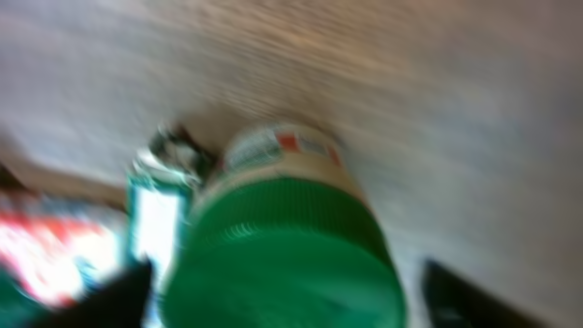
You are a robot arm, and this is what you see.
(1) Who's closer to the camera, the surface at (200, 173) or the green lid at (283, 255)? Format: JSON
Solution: {"result": "green lid at (283, 255)"}
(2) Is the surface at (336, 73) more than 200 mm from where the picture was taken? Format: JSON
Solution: {"result": false}
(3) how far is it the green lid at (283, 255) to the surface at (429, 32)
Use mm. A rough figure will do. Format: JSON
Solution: {"result_mm": 115}
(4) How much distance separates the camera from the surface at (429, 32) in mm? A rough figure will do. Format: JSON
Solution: {"result_mm": 126}
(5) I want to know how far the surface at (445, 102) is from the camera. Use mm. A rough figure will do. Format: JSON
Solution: {"result_mm": 138}
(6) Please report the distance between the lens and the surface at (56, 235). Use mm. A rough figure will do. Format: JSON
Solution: {"result_mm": 138}
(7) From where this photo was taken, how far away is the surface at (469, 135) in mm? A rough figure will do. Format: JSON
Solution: {"result_mm": 145}
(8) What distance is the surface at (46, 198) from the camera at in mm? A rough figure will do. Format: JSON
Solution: {"result_mm": 154}
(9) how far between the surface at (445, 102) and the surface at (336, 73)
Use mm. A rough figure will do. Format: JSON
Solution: {"result_mm": 54}
